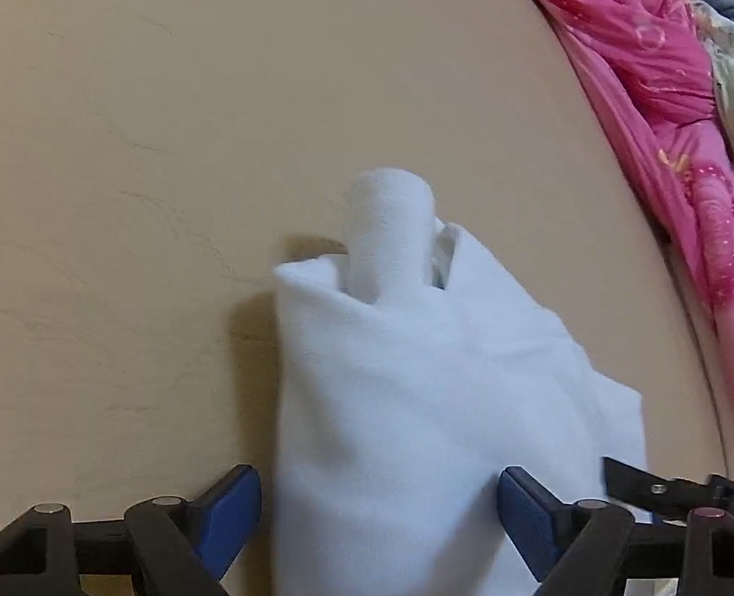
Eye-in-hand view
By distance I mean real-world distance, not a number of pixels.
**Question:** Please estimate how far pixel (x=337, y=11) lies from pixel (x=233, y=9).
**Answer:** roughly 10.3 centimeters

**Question:** Please estimate how far pixel (x=147, y=25) lies from pixel (x=439, y=153).
**Answer:** roughly 21.0 centimeters

**Question:** Please estimate how far pixel (x=149, y=182) lies from pixel (x=422, y=11).
**Answer:** roughly 38.1 centimeters

**Question:** Tell me the distance from the viewpoint to pixel (x=439, y=153).
**Answer:** roughly 35.5 centimeters

